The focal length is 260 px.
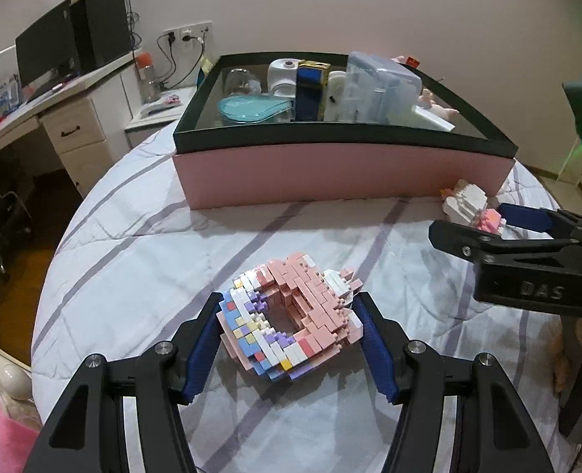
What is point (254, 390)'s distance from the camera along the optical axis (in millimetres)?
98

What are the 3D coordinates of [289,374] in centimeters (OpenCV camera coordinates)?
(0.0, 5.0, 8.3)

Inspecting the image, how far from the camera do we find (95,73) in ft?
1.859

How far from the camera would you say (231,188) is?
158 millimetres

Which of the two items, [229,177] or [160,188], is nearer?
[229,177]

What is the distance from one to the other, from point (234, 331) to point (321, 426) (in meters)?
0.058

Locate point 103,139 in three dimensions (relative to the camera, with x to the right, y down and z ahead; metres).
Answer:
(-0.703, -0.360, 0.715)

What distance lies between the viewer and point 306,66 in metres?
0.138

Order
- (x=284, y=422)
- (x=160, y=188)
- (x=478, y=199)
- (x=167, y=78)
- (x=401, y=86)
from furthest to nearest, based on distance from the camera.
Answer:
(x=167, y=78), (x=160, y=188), (x=478, y=199), (x=401, y=86), (x=284, y=422)

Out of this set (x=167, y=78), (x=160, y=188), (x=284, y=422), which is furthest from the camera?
(x=167, y=78)

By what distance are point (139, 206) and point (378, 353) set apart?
0.582 ft

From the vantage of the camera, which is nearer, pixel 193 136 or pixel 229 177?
pixel 193 136

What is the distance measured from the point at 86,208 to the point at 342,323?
0.213 meters

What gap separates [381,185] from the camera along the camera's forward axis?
17.0 cm

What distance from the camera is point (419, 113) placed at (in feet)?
0.643

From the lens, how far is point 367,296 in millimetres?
107

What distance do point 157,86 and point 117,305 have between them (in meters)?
1.285

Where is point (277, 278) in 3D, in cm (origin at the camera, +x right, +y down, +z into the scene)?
(-0.6, 1.7, 10.4)

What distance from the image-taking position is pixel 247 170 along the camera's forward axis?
14.9 cm

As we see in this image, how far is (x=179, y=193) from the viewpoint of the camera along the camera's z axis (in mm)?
175

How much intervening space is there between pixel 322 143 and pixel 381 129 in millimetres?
37

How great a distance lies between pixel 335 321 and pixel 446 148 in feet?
0.472

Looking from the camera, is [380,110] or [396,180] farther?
[396,180]
